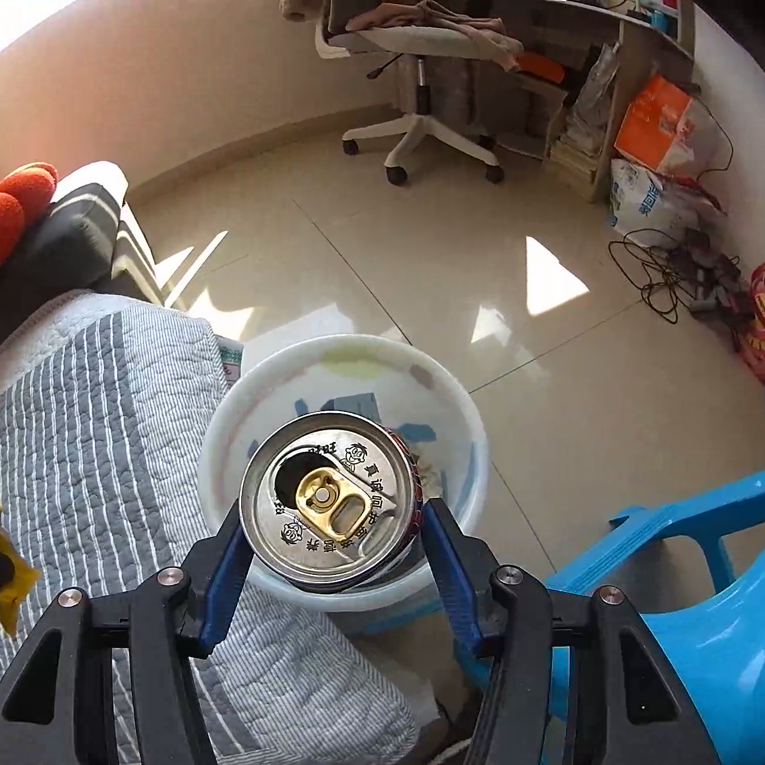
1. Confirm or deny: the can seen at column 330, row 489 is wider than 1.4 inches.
yep
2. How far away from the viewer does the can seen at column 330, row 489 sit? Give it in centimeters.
around 10.2 centimeters
